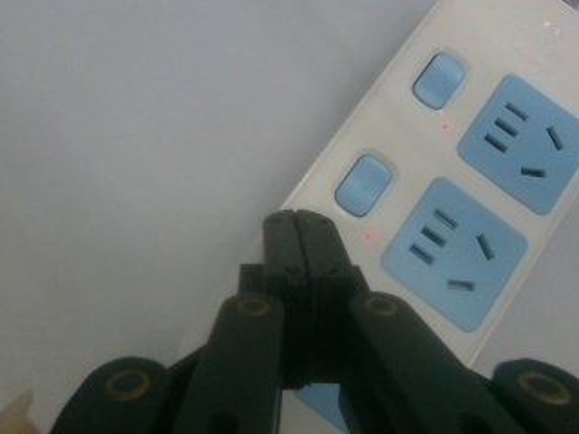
what's the real distance pixel (89,149) to the white power strip at pixel (455,154)
[A] 6.6 centimetres
[B] 3.5 centimetres
[C] 12.3 centimetres
[C]
what's the real distance pixel (37,288) to pixel (31,44)
[A] 4.1 centimetres
[B] 9.0 centimetres
[C] 19.6 centimetres
[B]
what's the real distance pixel (536,272) to pixel (482,250)
[A] 10.7 centimetres
[B] 5.1 centimetres
[B]
what's the real distance pixel (500,308) to pixel (13,264)
[A] 15.7 centimetres
[B] 26.5 centimetres
[A]
distance from camera to the white power strip at pixel (455,154)?
[A] 45.4 centimetres
[B] 12.4 centimetres
[C] 86.8 centimetres
[D] 23.7 centimetres
[B]
